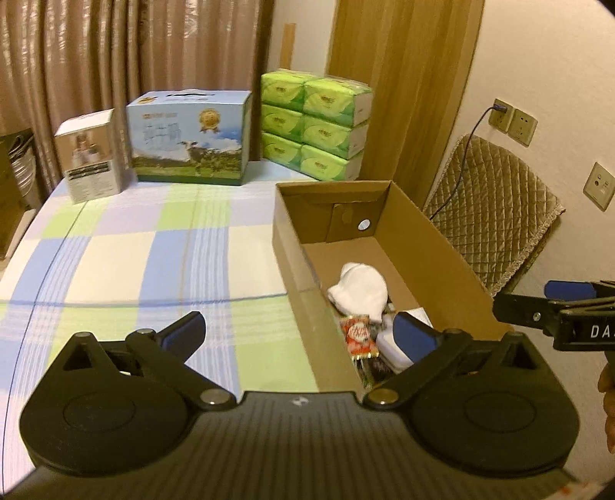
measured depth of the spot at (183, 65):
112.5 cm
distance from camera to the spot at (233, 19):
107.4 cm
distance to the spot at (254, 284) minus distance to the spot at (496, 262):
-21.9 cm
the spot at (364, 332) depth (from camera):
35.0 cm
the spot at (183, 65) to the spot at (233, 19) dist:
34.3 cm
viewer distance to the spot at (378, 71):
66.7 cm
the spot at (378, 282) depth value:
40.4 cm
